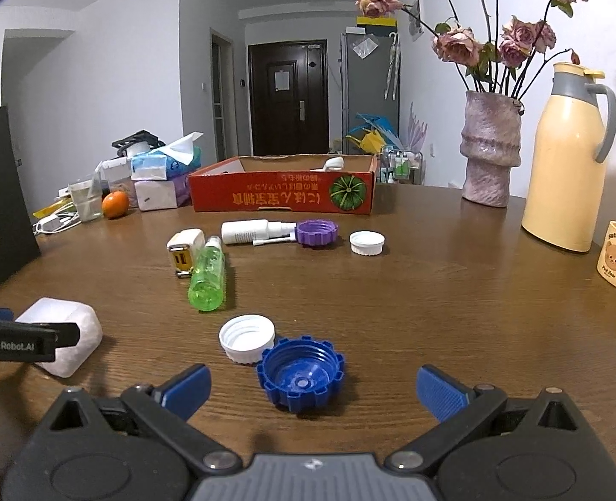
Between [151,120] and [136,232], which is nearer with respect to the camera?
[136,232]

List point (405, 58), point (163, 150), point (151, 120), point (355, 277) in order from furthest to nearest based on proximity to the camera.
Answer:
1. point (151, 120)
2. point (405, 58)
3. point (163, 150)
4. point (355, 277)

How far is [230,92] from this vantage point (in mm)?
3834

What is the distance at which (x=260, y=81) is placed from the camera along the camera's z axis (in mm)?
4349

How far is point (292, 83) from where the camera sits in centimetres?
434.6

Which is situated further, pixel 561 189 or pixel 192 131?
pixel 192 131

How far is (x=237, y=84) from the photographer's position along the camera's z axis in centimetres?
404.3

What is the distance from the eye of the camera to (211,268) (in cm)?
29.4

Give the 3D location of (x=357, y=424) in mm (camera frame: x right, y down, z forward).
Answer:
(29, 101, 165)

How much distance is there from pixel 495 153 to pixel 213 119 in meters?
3.434

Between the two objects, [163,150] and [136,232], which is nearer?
[136,232]

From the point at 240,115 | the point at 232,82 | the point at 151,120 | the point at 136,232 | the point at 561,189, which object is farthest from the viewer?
the point at 240,115

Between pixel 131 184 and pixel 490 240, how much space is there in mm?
727

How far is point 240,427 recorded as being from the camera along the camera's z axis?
16.5 cm

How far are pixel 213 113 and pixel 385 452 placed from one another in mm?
3783

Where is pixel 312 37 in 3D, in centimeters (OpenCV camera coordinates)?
(3.8, -322.9, 399.2)

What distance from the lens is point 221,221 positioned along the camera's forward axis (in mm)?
511

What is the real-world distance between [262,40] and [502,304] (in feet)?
16.696

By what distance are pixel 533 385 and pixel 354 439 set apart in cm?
14.1

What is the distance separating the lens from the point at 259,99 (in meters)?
4.477

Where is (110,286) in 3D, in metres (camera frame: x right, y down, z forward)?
(-0.239, 0.037, 0.329)

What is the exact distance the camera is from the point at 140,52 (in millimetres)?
2283

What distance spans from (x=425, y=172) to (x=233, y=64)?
327.3cm
